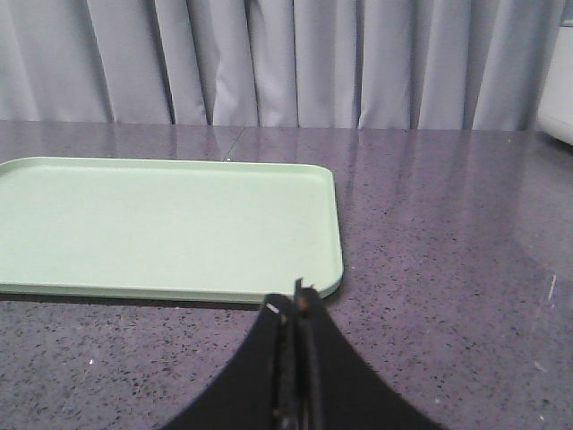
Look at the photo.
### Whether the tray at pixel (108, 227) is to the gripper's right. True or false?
false

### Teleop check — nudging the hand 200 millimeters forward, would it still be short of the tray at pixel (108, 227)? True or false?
true

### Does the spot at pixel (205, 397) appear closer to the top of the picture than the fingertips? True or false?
false

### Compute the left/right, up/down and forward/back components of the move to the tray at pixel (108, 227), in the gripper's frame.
left by 154 millimeters, then down by 81 millimeters, then forward by 249 millimeters

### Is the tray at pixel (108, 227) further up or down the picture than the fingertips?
up

